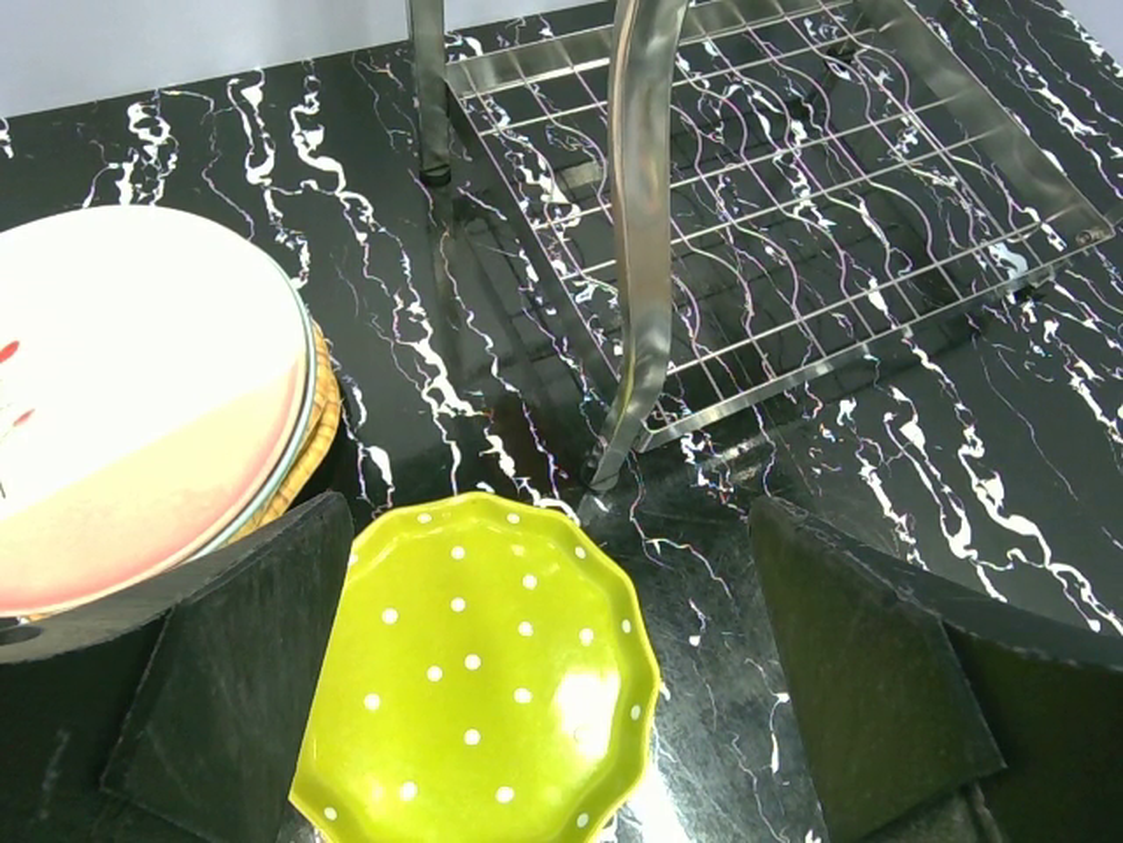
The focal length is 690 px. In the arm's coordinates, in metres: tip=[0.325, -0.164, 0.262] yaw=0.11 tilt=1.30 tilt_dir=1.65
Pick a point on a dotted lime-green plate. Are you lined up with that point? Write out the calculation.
Dotted lime-green plate: at (476, 675)
Going straight down, the gripper lands at: (508, 651)
Gap right in the image ≈ -0.016 m
Gap up in the image ≈ -0.012 m
Image right, in the arm's axes = (cos(yaw), sin(yaw)) = (cos(0.11), sin(0.11)) = (0.994, 0.110)
Image up, in the arm's axes = (-sin(yaw), cos(yaw)) = (-0.110, 0.994)
Move = gap right × image right + gap up × image up = -0.016 × (0.994, 0.110) + (-0.012) × (-0.110, 0.994) = (-0.015, -0.014) m
Goal = tip + move = (0.325, -0.164) + (-0.015, -0.014) = (0.310, -0.178) m
Length of the move = √((-0.015)² + (-0.014)²) = 0.021 m
Lined up (within 0.02 m)? 0.021 ≥ 0.02, so no
